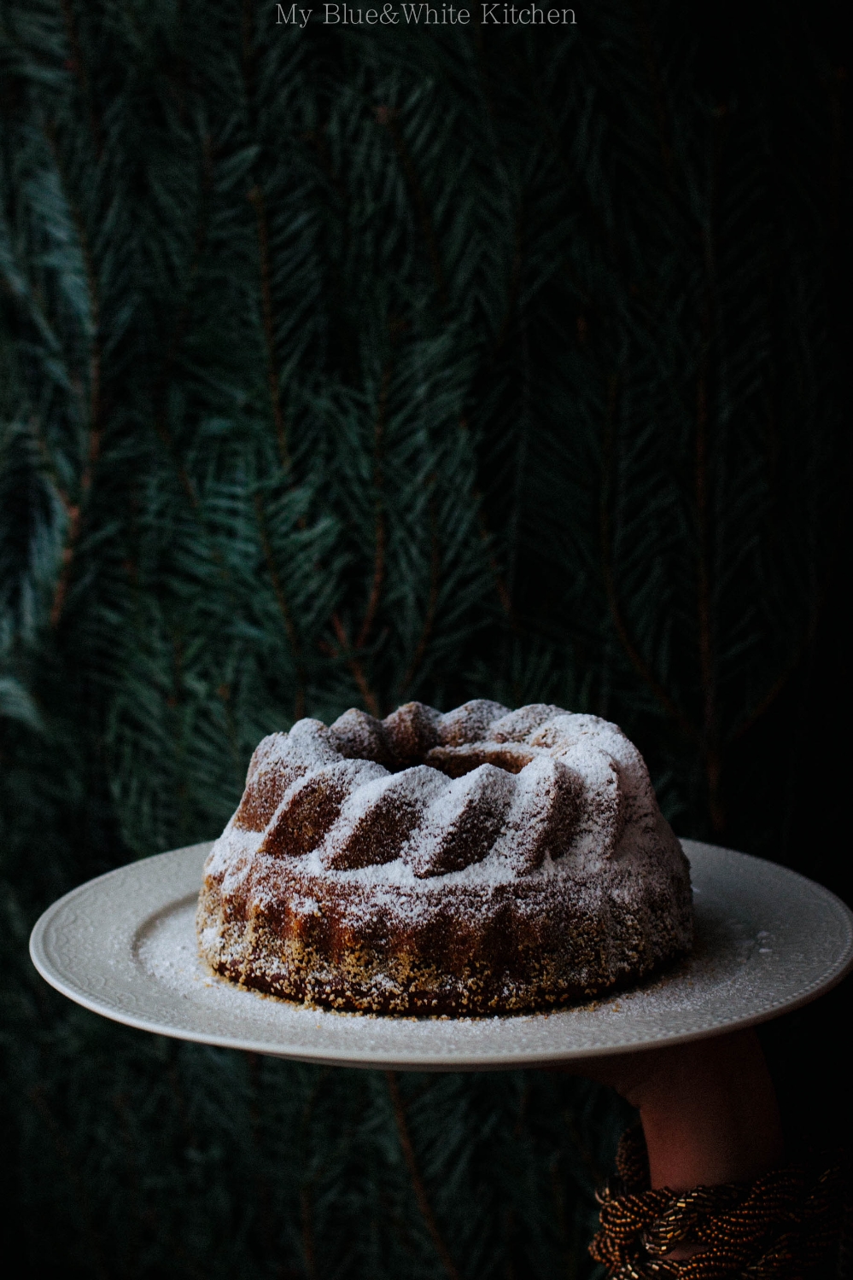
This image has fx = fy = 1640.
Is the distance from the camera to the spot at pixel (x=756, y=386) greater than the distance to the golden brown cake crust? yes
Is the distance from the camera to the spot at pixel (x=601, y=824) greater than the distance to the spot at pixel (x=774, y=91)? no
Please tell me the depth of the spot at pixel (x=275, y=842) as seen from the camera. 75.9 centimetres
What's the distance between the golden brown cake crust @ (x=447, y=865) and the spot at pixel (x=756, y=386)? 42.9 centimetres
